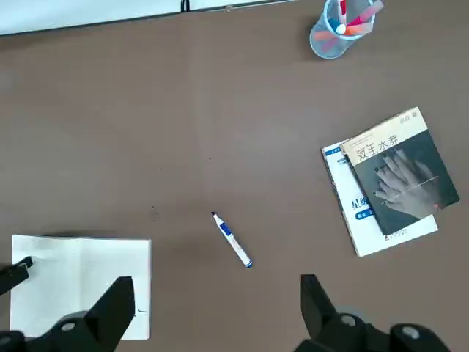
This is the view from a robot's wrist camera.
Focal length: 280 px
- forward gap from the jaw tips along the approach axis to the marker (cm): 41.6
